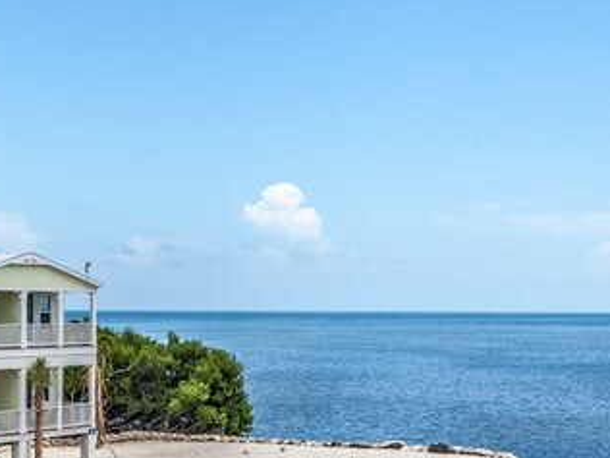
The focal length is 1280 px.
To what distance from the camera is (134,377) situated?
7766cm

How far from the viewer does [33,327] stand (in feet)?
158

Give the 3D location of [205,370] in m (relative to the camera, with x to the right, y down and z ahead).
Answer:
(-6.06, 8.60, 77.79)

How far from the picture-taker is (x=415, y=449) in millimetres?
69581

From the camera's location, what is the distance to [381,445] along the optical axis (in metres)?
71.1

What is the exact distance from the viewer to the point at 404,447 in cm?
7005

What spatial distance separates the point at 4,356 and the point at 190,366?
33.1 meters

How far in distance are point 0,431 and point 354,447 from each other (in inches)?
1073

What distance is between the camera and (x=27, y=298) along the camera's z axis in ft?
162

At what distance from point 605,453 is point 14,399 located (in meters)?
42.5

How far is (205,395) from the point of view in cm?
7614

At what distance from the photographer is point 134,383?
78.0 m

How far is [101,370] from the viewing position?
6839 cm

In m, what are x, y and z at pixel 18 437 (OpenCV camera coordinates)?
(-10.57, 7.69, 46.62)

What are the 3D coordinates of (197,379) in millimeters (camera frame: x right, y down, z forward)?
(-6513, 9156, 77504)
